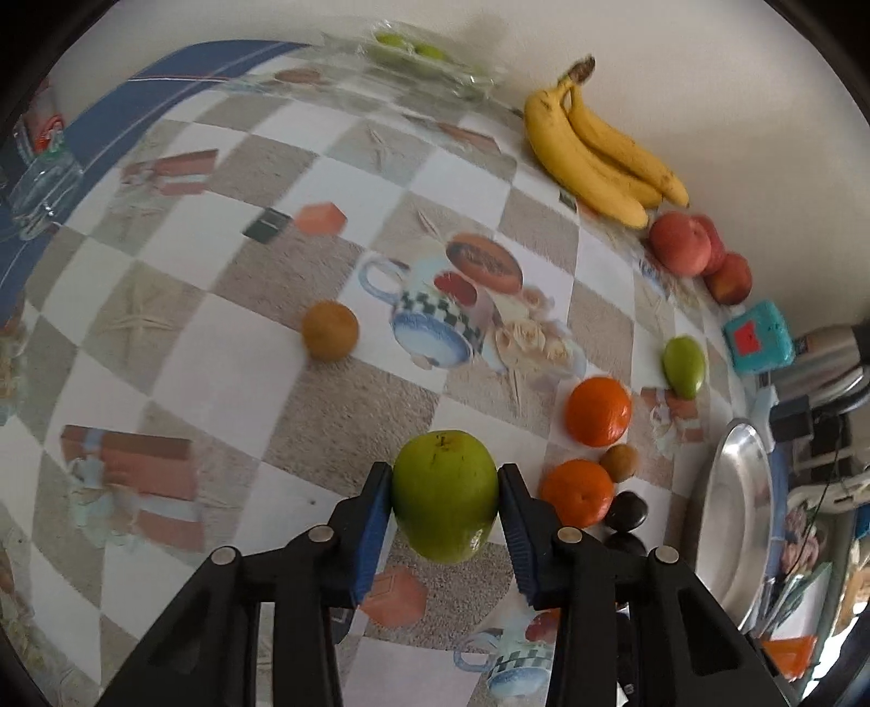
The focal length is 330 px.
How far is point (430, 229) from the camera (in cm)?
19.4
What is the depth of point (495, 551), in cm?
15.2
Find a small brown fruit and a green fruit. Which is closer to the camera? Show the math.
Small brown fruit: at (330, 327), depth ≈ 13.4 cm
Green fruit: at (445, 482), depth ≈ 10.1 cm
Depths: 10.1 < 13.4
Closer: green fruit
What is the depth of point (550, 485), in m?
0.156
